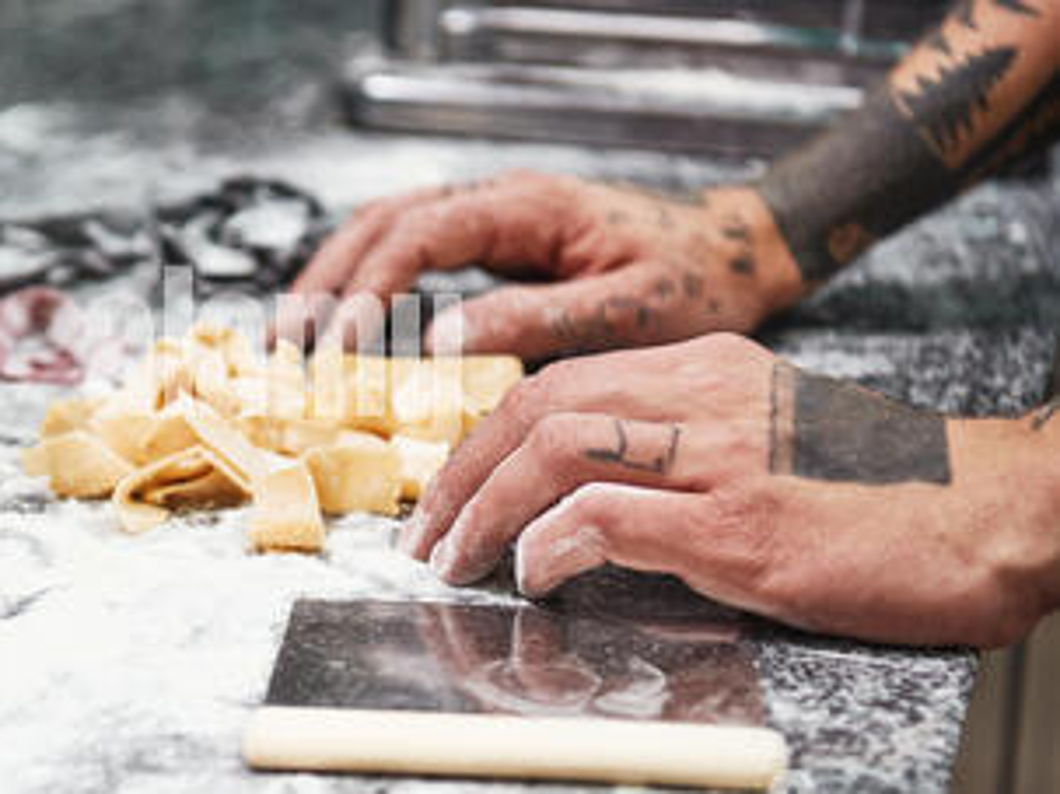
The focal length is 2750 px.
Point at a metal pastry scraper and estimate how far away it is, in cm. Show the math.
Position in the image: (512, 697)
Opposite edges: (274, 683), (764, 711)
Size in the image = √((764 - 274)² + (711 - 683)²) = 491 px
True size ≈ 13.8 cm
Distance = focal length × true size / size in the image = 2750 × 13.8 / 491 = 77.3 cm
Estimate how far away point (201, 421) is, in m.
0.892
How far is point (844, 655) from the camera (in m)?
0.797
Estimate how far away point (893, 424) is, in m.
0.824
